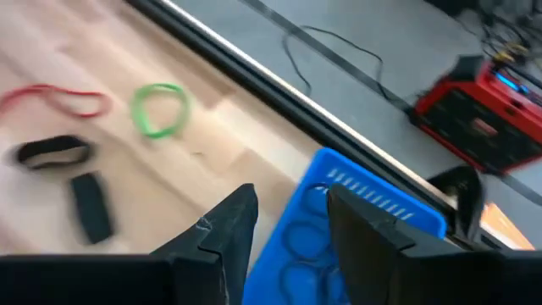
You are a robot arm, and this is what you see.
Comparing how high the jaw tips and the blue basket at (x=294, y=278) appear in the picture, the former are higher.
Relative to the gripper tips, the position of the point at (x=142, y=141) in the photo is higher.
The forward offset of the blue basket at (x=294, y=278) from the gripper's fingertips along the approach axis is 8 centimeters.
